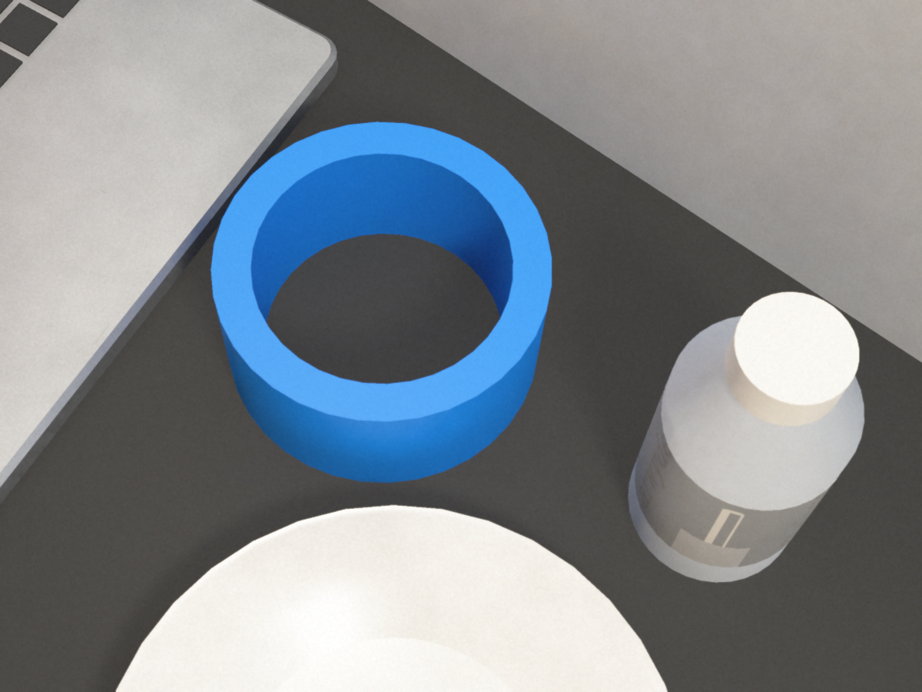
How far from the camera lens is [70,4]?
0.511m

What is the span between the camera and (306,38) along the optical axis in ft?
1.671

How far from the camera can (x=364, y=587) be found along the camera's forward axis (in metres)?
0.428

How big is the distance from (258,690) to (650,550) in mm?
122

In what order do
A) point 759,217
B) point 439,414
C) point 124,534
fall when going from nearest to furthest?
point 439,414
point 124,534
point 759,217

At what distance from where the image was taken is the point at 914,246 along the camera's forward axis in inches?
17.17

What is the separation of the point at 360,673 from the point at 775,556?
0.126 meters

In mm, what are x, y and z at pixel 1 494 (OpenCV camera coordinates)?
(-136, 44, 440)

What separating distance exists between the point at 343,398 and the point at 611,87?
0.463 feet

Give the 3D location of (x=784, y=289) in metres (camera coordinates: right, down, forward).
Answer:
(0.106, -0.019, 0.487)

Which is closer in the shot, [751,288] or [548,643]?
[548,643]

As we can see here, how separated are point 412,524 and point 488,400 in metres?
0.042

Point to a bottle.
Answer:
(747, 437)

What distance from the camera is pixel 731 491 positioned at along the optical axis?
1.245 feet

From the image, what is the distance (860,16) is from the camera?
381 mm

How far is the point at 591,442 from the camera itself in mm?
461

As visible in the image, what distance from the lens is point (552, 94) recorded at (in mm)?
501

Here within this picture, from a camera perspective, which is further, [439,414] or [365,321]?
[365,321]
